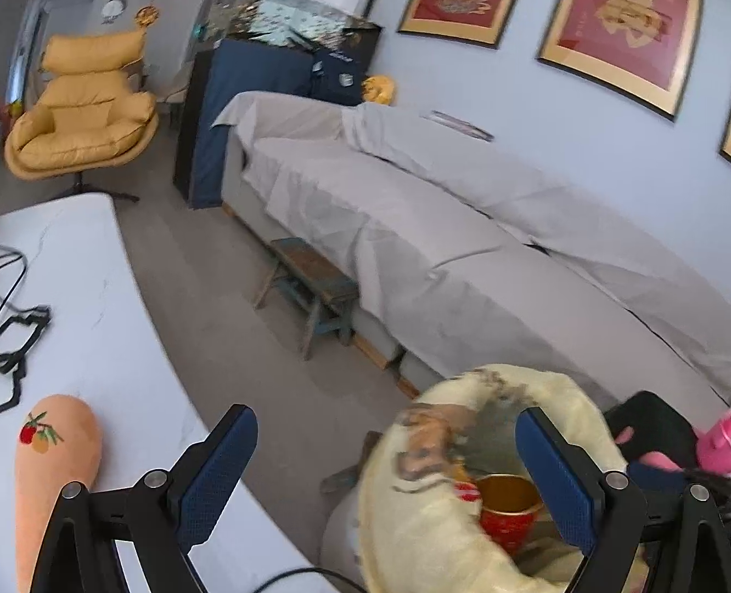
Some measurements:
Camera distance of the long sofa located at (x=439, y=227)?
A) 0.94 meters
B) 0.51 meters
A)
what's the real distance the surface at (x=440, y=200) to the long sofa located at (x=439, y=227)
A) 0.49 meters
B) 0.26 meters
B)
What's the range from the camera to the surface at (x=670, y=296)?
A) 1.27 meters
B) 0.79 meters
B)
